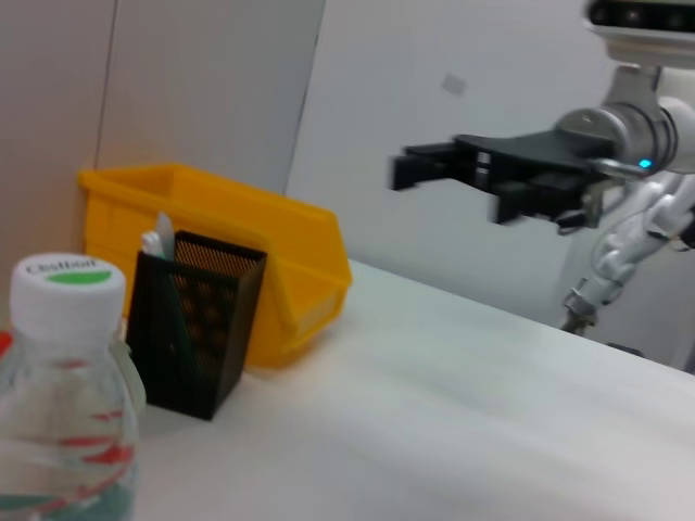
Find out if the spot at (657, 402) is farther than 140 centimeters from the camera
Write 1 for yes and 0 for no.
0
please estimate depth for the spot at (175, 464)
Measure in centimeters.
The depth is 41.2 centimeters.
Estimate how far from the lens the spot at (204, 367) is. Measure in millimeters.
Around 453 millimeters.
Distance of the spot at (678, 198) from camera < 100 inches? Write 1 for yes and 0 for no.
1
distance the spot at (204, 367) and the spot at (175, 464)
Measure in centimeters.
They're about 6.8 centimeters apart.
